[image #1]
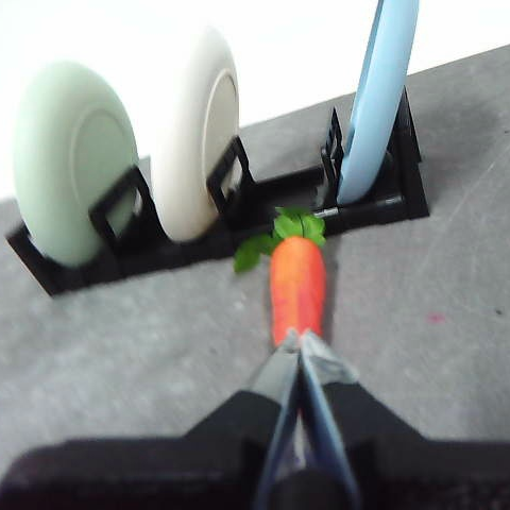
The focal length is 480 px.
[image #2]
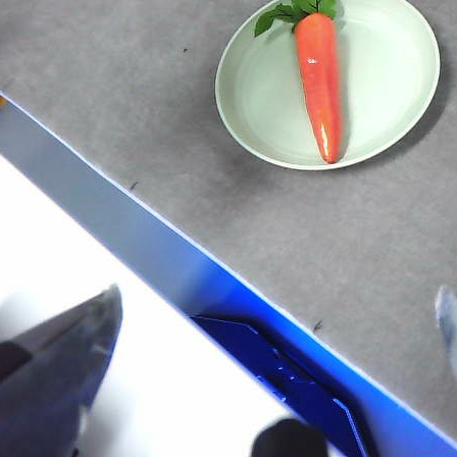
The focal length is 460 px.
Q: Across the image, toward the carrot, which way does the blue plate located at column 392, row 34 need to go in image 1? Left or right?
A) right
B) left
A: B
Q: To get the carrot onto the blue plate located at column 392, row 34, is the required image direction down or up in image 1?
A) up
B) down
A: A
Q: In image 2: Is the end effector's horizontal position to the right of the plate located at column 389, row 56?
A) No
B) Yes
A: A
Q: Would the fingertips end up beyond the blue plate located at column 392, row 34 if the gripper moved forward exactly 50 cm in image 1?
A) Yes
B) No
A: A
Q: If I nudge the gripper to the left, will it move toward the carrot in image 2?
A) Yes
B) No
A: B
